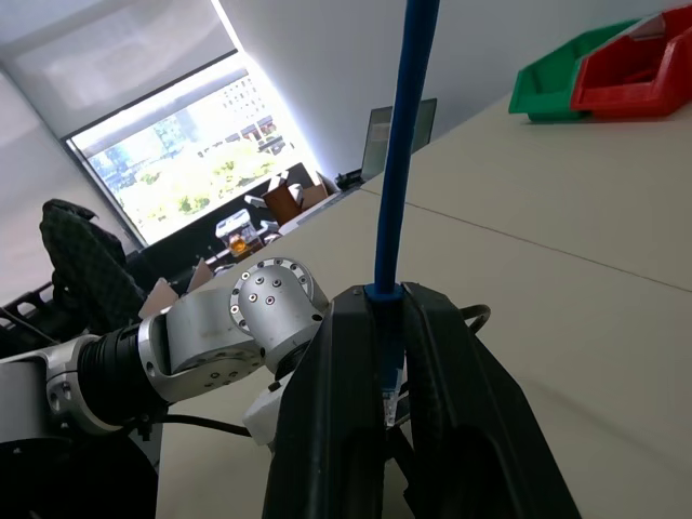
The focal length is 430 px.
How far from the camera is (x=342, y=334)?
72mm

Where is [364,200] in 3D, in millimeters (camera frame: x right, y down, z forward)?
(39, -98, 717)

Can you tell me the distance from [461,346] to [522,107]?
0.66 m

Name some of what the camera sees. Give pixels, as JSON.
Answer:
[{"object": "blue cable", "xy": [406, 142]}]

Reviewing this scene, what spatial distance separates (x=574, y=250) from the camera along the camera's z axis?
13.92 inches

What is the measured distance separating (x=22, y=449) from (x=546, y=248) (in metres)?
0.40

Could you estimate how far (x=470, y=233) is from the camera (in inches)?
17.83

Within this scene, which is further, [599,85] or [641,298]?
[599,85]

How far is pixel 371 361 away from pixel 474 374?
1.6 cm

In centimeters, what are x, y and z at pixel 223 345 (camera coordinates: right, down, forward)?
(-6.8, 5.0, 24.3)

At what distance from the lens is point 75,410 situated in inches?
9.58

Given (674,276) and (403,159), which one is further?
(674,276)

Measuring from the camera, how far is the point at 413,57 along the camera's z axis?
0.07m

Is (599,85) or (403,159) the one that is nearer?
(403,159)

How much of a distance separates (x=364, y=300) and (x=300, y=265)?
196 millimetres

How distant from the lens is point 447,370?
65mm

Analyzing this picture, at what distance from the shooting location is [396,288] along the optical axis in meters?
0.09

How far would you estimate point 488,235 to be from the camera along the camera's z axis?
1.424ft
